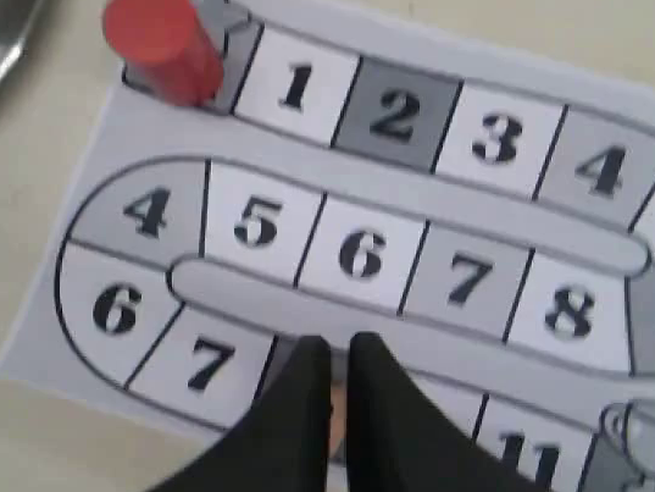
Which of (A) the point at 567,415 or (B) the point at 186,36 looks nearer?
(B) the point at 186,36

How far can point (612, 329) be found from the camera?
25.7cm

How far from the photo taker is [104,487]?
25.3cm

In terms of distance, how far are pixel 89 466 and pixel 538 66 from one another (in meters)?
0.260

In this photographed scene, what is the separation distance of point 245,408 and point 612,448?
15.2 centimetres

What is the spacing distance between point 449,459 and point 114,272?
0.716 ft

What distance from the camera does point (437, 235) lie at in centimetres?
26.2

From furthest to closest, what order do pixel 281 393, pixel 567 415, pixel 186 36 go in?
pixel 567 415
pixel 186 36
pixel 281 393

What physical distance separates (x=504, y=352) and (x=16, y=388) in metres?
0.208

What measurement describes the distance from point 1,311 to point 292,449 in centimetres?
23.1

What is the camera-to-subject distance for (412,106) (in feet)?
0.880

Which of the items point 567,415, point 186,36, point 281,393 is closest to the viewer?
point 281,393

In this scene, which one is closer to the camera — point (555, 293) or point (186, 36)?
point (186, 36)

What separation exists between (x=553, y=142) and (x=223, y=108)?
0.146 metres

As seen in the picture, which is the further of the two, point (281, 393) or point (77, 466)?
point (77, 466)

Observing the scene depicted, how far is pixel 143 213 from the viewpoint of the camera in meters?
0.264

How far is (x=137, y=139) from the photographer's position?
268 mm

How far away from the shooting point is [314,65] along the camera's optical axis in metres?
0.271

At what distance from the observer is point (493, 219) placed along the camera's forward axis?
262 mm

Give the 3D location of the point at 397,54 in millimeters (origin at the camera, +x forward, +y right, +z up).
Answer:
(271, 31, 86)

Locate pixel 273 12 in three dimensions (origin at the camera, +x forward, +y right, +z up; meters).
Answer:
(0.273, -0.024, 0.106)

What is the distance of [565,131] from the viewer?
0.266m

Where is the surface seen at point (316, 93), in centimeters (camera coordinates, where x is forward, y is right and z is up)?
(26.9, -0.5, 6.9)
